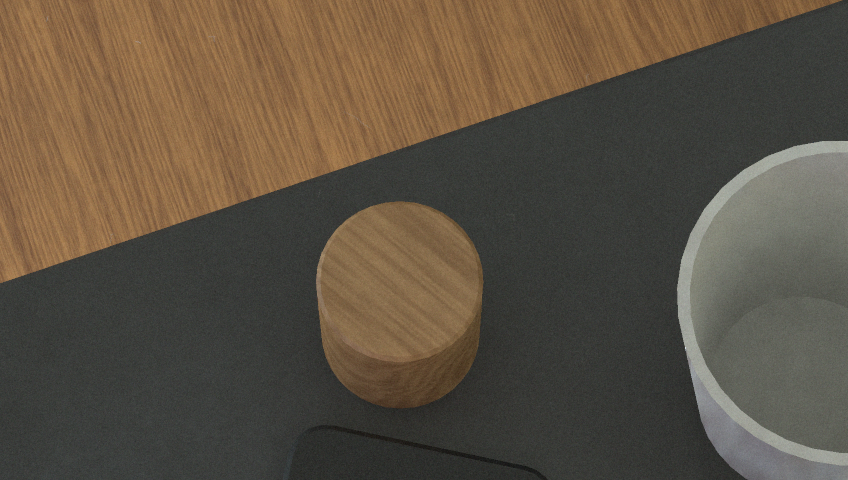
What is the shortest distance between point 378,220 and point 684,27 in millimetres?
1006

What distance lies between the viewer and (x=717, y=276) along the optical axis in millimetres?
809

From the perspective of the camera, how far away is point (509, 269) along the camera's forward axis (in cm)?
86.3

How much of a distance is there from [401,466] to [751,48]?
6.01 inches

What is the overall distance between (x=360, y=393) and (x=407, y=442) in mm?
18

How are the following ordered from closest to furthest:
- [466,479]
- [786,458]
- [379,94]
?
[786,458]
[466,479]
[379,94]

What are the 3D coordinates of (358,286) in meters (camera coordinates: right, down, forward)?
(-0.016, 0.012, 0.809)

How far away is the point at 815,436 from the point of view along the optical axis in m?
0.845

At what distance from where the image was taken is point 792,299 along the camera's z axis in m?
0.856

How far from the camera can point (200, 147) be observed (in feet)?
5.838

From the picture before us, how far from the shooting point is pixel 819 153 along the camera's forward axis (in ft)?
2.552

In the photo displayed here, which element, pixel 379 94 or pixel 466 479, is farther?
pixel 379 94

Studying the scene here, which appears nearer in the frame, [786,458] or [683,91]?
[786,458]

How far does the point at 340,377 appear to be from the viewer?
2.782 ft

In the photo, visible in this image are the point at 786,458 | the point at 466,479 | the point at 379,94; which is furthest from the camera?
the point at 379,94

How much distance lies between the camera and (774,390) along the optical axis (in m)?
0.849

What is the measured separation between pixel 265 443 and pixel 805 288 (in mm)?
148

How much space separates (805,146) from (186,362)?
0.596ft

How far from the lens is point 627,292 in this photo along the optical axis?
86.1 centimetres

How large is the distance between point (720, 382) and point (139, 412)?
15.4 centimetres

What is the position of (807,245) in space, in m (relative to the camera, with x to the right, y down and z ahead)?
(0.098, 0.001, 0.827)

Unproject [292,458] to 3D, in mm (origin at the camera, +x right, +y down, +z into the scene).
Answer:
(-34, 57, 839)
